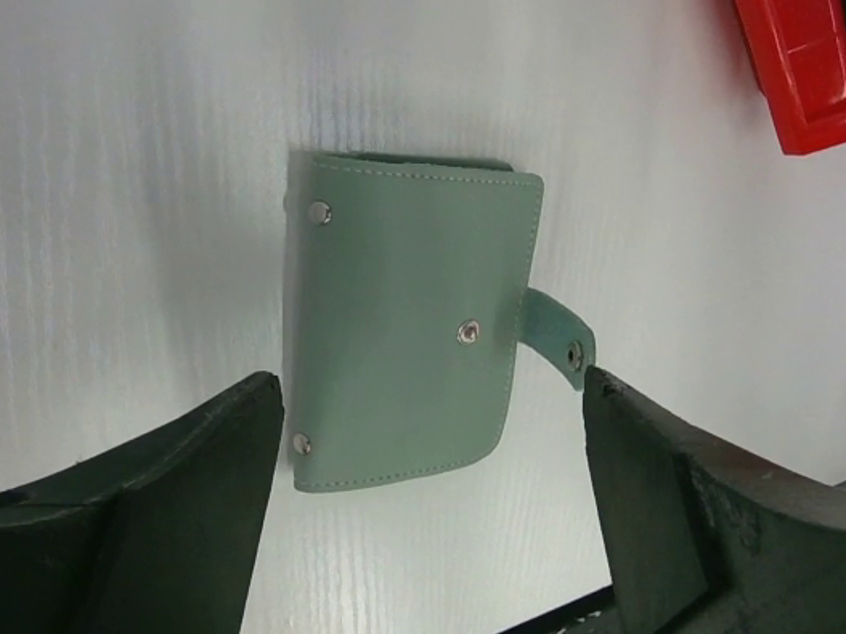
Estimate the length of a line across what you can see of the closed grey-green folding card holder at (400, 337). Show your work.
Physical size ≈ 9.6 cm
Edge pixels: (283, 322), (583, 322)
Size in the image = 583 - 283 = 300 px
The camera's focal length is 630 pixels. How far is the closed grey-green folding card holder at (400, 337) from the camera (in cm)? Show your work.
Depth = focal length * physical size / size in the image = 630 * 9.6 / 300 = 20.2 cm
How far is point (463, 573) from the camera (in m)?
0.257
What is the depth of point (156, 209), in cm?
16.3
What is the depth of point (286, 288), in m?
0.186
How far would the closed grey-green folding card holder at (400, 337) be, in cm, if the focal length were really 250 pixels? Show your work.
Depth = focal length * physical size / size in the image = 250 * 9.6 / 300 = 8.0 cm
